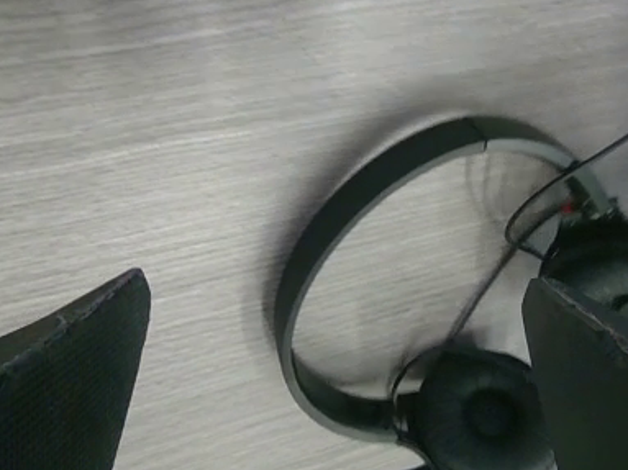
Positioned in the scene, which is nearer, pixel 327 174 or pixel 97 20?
pixel 97 20

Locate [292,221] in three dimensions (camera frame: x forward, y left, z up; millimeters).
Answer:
(259, 8, 5)

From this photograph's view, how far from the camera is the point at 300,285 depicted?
25.8cm

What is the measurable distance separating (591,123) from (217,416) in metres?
0.217

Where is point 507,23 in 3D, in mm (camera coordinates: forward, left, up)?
(243, -75, 82)

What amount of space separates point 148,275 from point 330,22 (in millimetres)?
117

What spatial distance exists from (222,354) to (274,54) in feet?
0.434

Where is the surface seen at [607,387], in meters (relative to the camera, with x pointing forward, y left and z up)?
(0.101, -0.047, -0.024)

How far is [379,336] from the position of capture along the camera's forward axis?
31.0 cm

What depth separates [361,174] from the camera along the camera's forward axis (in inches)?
10.00

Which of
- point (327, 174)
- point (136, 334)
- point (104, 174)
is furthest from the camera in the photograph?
point (327, 174)

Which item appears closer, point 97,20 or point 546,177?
point 97,20

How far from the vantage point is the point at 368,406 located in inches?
12.79

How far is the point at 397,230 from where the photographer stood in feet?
0.916

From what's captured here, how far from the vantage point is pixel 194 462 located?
1.027 ft

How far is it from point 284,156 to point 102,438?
0.140 m

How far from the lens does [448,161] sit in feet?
0.809

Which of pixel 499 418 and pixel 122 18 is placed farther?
pixel 499 418

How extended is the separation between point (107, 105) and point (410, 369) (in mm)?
198

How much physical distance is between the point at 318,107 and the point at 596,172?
15.0 centimetres

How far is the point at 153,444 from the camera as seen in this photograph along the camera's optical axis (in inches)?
11.72

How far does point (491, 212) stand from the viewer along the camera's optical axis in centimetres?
29.2

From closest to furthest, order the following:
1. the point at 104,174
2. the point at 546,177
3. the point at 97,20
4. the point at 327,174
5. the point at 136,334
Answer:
the point at 136,334 < the point at 97,20 < the point at 104,174 < the point at 327,174 < the point at 546,177
